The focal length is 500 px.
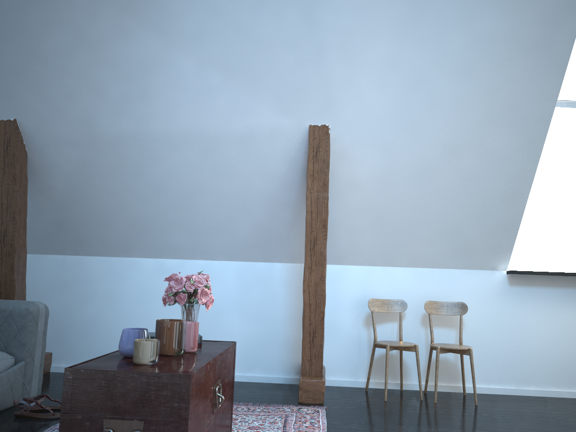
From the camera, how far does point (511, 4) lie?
9.58 ft

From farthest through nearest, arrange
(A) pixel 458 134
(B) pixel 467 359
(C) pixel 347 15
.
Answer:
1. (B) pixel 467 359
2. (A) pixel 458 134
3. (C) pixel 347 15

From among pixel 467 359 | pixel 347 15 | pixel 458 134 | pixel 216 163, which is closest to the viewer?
pixel 347 15

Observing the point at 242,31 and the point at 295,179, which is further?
the point at 295,179

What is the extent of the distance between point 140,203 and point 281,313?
141cm

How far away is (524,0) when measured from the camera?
290cm

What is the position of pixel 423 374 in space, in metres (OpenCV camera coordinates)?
(1.06, 1.24, 3.91)

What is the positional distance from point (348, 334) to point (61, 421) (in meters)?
2.67

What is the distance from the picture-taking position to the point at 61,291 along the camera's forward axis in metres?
4.15

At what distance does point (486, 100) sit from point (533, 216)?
17.6 meters

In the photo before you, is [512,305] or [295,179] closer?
[295,179]

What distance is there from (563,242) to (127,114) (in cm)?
1883

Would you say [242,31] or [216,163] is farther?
[216,163]

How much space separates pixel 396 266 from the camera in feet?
13.2

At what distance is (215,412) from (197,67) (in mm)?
2169

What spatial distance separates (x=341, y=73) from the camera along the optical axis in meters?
3.21

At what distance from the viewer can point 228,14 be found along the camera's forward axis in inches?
120

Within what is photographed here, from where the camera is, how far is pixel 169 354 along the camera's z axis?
1.97 metres

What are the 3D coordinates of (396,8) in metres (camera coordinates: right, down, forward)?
(0.65, -1.24, 2.97)

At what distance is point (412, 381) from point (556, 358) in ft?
3.69

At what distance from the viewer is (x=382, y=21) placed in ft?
9.91

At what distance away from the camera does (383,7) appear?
2.98 metres

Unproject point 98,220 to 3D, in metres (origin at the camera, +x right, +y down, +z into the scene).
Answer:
(-1.51, 0.03, 3.97)
